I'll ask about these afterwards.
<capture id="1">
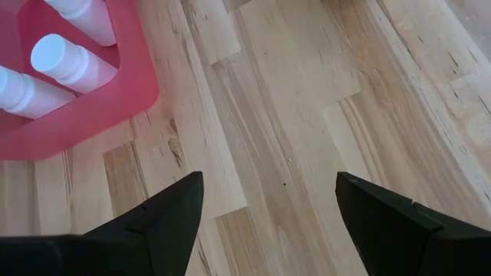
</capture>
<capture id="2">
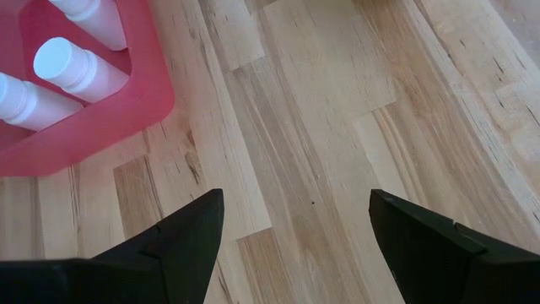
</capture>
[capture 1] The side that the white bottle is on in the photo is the left.
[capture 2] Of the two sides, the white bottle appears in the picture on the left.
